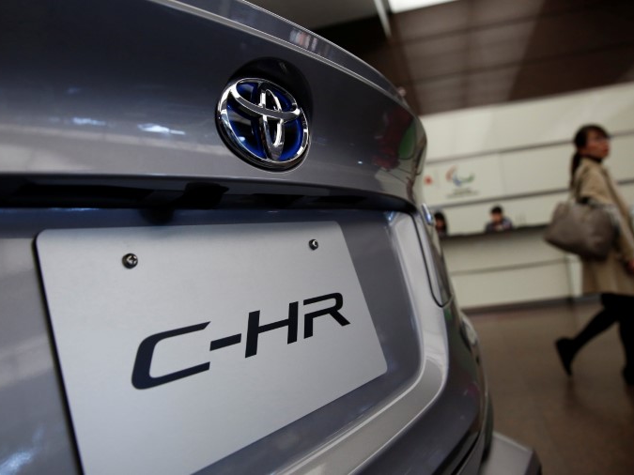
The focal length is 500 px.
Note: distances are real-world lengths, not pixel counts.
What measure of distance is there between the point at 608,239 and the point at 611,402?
29.0 inches

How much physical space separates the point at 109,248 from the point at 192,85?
15 centimetres

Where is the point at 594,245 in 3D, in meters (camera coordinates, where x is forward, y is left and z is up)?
(2.29, -1.28, -0.04)

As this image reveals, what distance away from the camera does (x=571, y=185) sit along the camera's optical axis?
2.50m

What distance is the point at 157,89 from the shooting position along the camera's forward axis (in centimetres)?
42

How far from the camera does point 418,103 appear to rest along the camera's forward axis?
26.1ft

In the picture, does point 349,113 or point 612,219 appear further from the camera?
point 612,219

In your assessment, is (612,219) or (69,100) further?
(612,219)

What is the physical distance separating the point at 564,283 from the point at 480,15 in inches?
123

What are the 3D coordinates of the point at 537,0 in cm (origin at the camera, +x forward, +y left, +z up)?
(511, -227, 244)

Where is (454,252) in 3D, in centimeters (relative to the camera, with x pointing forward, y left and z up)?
(582, -160, -17)

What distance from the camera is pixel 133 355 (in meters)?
0.40

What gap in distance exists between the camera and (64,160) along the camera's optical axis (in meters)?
0.36

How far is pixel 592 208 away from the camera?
7.62 ft

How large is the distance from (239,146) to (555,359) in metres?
3.24

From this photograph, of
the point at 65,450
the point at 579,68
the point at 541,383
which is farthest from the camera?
the point at 579,68

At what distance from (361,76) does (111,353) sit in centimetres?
41

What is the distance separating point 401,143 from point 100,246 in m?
0.43

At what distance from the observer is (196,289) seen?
45 centimetres

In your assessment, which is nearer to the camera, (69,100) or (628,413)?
(69,100)

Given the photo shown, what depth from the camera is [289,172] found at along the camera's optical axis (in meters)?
0.51

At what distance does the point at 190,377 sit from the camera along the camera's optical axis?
43 centimetres

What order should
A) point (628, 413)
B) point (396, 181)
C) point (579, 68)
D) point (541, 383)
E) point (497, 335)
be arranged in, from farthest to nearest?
1. point (579, 68)
2. point (497, 335)
3. point (541, 383)
4. point (628, 413)
5. point (396, 181)
